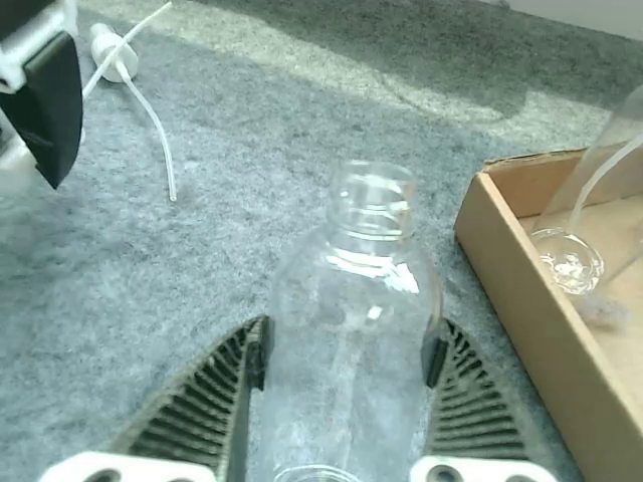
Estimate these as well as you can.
the cardboard box @ column 517, row 302 distance from viewpoint = 0.179 m
the cardboard box @ column 517, row 302–point column 399, row 165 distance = 0.104 m
depth reading for point column 4, row 277 = 0.191 m
measured depth of point column 27, row 119 = 0.152 m
more distant of point column 555, row 215 / point column 417, row 82 = Point column 417, row 82
